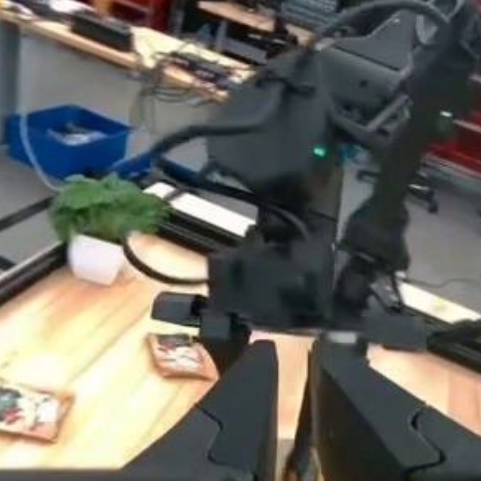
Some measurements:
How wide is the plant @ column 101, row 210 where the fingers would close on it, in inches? I'd say 3.1in.
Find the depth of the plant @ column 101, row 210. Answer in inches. I'd estimate 24.8in.
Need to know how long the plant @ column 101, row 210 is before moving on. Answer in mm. 137mm, roughly.
